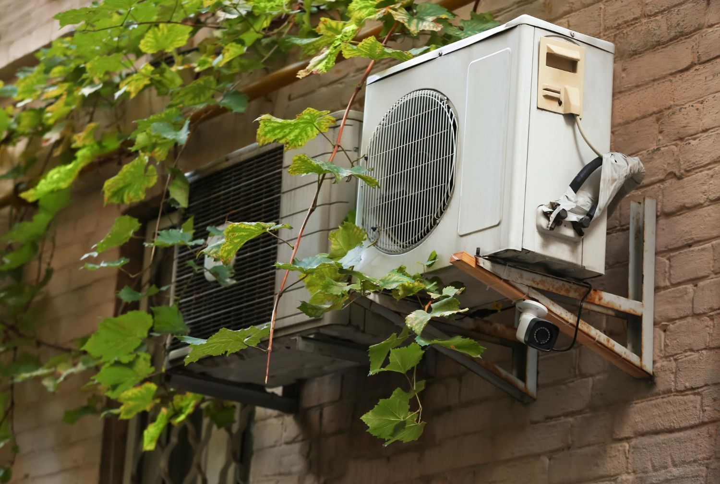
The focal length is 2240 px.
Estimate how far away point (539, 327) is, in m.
4.660
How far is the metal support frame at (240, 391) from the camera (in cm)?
653.9
